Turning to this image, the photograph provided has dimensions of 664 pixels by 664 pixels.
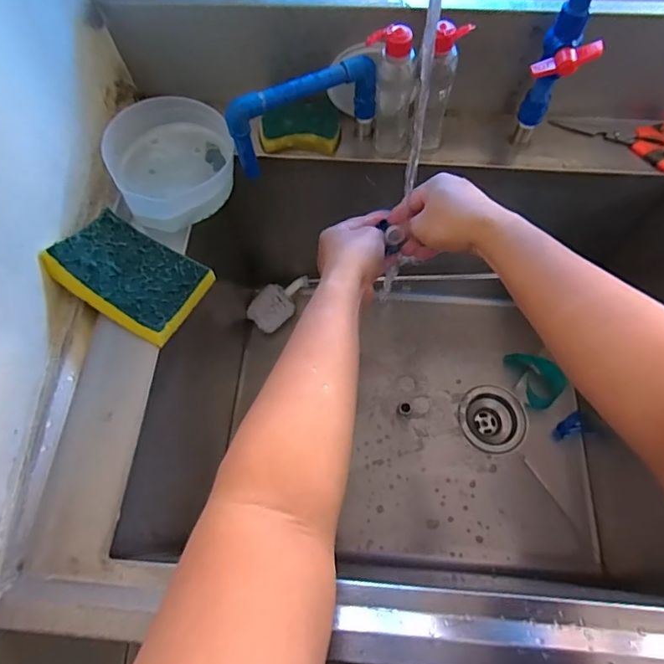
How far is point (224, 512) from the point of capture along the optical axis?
0.29 m

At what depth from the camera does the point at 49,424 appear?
18.88 inches

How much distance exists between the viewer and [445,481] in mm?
834

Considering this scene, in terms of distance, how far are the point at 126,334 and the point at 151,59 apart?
0.36 meters

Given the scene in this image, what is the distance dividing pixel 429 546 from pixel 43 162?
740 millimetres

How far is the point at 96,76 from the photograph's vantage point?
57.3 centimetres

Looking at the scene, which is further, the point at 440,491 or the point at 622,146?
the point at 440,491

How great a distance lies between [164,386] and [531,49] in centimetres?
56.0

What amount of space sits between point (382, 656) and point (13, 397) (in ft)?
1.24

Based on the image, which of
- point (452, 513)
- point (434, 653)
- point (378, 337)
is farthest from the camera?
point (378, 337)

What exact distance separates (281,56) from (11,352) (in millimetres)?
438

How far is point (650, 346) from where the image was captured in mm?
308

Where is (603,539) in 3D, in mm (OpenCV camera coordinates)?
(418, 314, 793)

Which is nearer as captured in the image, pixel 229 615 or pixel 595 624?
pixel 229 615

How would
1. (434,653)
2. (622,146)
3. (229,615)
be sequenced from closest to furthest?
(229,615) → (434,653) → (622,146)

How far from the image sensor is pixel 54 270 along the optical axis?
487 millimetres

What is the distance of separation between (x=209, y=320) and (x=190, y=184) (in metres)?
0.34

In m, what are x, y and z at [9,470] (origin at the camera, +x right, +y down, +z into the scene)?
(-0.283, 0.118, 0.446)

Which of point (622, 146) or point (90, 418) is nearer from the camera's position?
point (90, 418)

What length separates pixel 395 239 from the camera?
53.3cm

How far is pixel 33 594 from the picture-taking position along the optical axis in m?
0.43

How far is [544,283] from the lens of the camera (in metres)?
0.36

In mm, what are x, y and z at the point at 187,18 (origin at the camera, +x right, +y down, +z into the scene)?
(-166, -359, 521)
